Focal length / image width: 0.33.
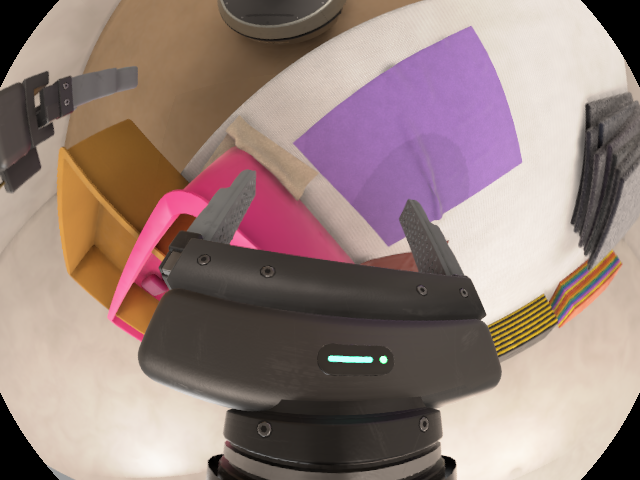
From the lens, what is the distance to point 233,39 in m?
0.667

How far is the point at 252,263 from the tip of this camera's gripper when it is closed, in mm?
100

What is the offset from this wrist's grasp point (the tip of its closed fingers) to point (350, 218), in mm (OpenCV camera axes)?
(60, -17, 332)

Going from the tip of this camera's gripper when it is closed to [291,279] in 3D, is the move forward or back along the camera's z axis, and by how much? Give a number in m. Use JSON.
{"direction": "back", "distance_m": 0.089}

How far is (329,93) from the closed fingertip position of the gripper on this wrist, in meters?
0.271

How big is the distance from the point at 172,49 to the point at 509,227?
173.5 centimetres

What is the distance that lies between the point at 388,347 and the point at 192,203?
0.764 feet

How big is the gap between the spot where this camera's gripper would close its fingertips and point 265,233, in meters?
0.170

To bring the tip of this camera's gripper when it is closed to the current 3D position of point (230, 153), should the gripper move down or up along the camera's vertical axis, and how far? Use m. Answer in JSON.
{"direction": "up", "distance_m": 0.114}

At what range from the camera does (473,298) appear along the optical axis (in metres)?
0.065

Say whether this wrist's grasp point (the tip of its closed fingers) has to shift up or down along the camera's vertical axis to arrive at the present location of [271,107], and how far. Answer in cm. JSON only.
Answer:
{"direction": "up", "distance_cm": 20.4}

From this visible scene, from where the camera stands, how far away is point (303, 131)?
355 millimetres

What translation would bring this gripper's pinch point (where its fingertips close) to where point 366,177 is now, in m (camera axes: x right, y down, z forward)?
(0.085, -0.094, 0.263)

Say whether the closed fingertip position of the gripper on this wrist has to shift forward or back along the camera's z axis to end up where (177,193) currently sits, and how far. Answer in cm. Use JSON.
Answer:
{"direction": "forward", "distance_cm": 4.7}

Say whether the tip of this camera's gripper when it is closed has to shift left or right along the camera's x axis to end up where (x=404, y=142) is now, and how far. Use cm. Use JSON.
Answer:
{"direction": "right", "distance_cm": 15.2}

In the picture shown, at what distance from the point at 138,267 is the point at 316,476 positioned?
1.414 ft

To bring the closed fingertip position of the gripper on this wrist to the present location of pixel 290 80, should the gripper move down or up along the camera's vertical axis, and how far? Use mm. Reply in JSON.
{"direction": "up", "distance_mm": 240}

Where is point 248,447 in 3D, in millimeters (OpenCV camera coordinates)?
(-14, 41, 26)

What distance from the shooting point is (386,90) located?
0.296 meters

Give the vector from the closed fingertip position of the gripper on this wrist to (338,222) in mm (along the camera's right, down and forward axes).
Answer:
(34, -8, 341)
